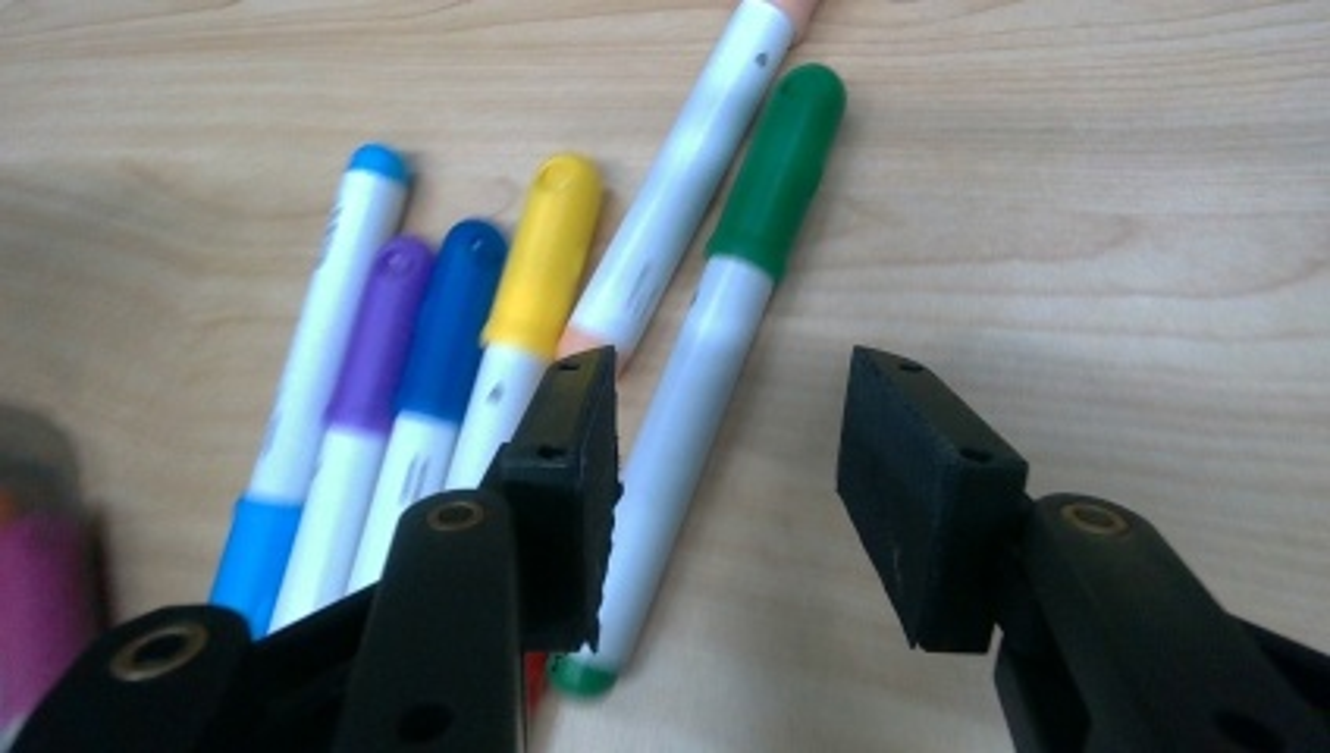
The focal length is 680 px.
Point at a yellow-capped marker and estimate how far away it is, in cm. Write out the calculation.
Location: (541, 268)
Edge pixels: (491, 314), (559, 336)
Apparent size = √((559 − 491)² + (336 − 314)²) = 71 px
Actual size ≈ 1.5 cm
Distance = focal length × actual size / apparent size = 680 × 1.5 / 71 = 14.4 cm
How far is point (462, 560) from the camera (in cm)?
6.3
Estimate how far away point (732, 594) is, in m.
0.135
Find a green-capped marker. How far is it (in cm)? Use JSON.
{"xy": [738, 296], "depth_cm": 13.3}
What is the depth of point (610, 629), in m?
0.126
